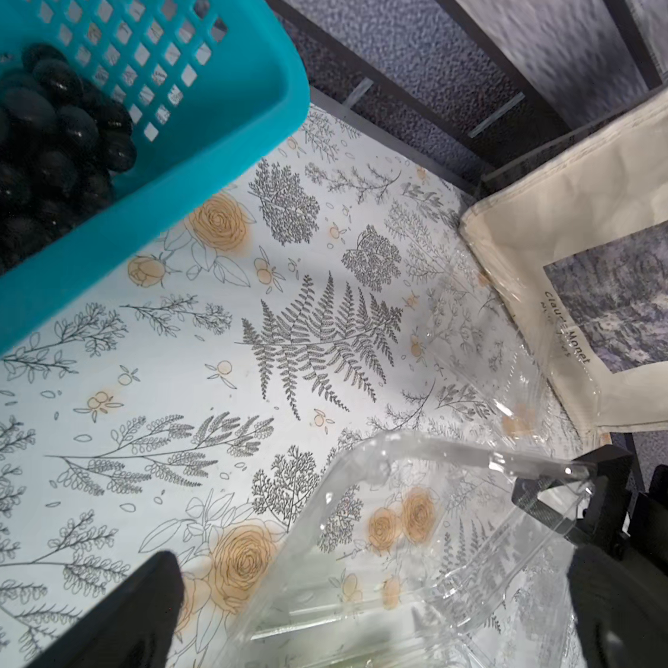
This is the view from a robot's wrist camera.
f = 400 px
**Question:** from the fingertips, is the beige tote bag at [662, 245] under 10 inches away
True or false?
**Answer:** False.

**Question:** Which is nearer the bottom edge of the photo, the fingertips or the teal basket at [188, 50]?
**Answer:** The fingertips.

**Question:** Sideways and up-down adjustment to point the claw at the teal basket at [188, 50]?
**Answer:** 3.5 inches left, 4.6 inches up.

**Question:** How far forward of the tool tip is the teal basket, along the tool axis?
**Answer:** About 6.7 inches.

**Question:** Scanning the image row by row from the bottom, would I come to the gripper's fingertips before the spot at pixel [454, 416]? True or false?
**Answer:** True.

